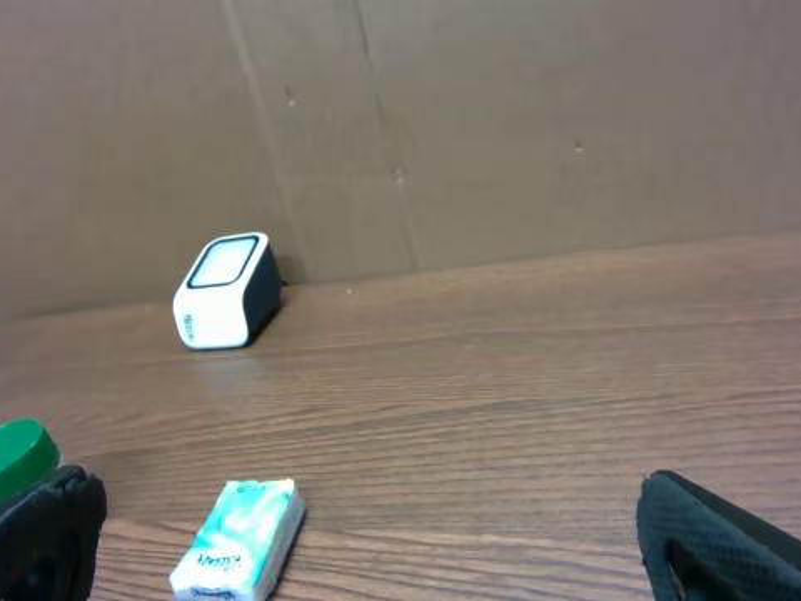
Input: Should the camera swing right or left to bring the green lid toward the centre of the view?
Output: Left.
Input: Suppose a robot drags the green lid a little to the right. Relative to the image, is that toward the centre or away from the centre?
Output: Toward the centre.
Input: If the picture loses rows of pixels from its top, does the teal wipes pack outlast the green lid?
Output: Yes.
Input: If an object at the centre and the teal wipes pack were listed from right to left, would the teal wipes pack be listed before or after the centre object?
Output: After.
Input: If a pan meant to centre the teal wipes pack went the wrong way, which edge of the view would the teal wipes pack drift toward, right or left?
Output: Left.
